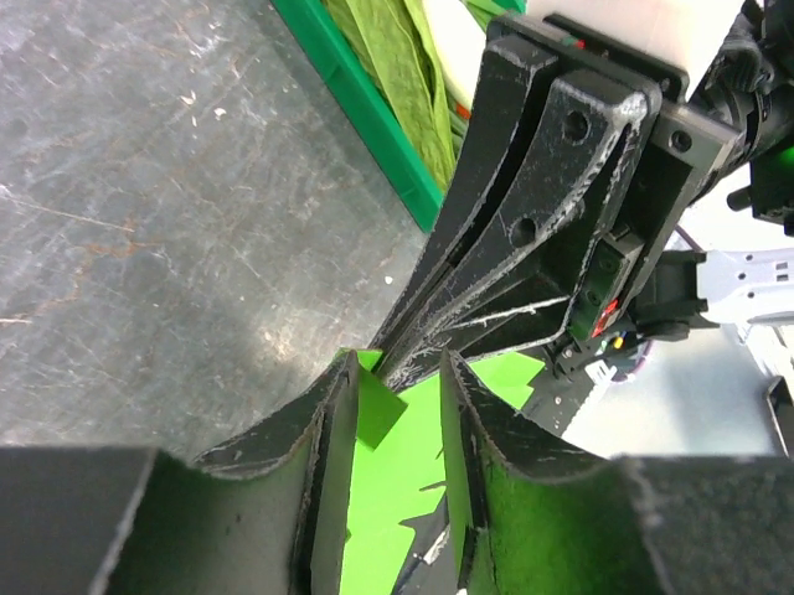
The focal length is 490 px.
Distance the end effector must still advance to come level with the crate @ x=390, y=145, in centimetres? That'd be 30.4 centimetres.
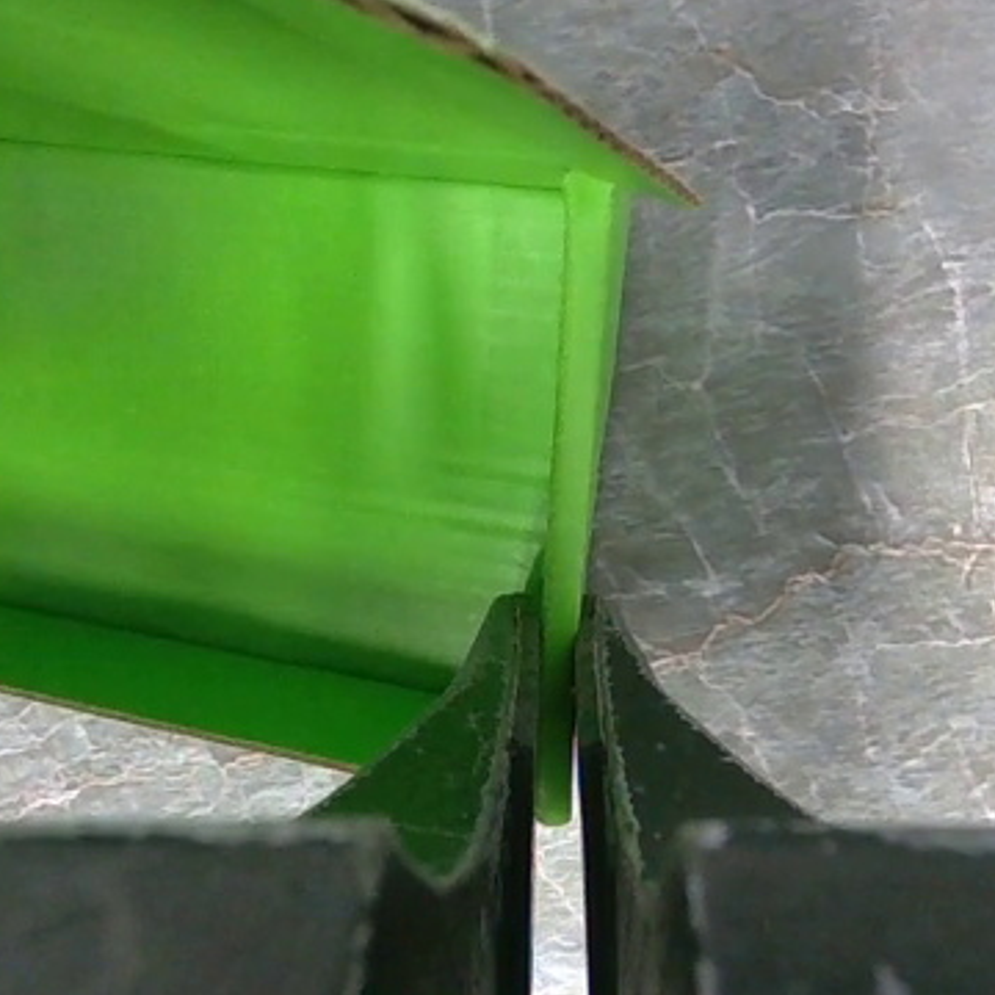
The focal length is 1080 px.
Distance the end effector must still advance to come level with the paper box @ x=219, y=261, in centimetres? That'd be 5.0 centimetres.
